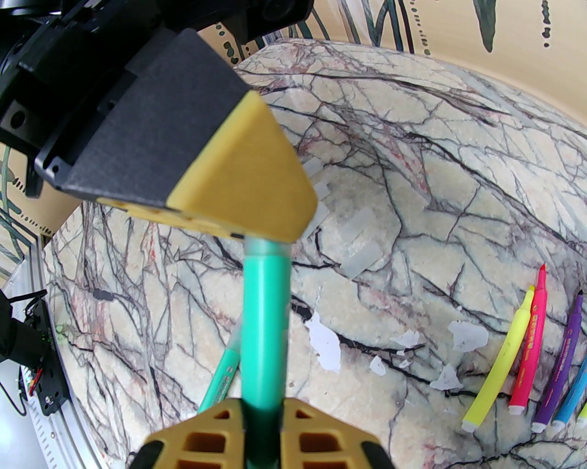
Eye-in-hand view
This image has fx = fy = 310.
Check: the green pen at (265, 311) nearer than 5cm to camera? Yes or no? no
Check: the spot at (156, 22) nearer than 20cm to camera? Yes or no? yes
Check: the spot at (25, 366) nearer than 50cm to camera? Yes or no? yes
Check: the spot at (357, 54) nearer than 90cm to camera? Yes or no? yes
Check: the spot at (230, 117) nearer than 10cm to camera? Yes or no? yes
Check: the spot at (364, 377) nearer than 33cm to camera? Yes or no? yes
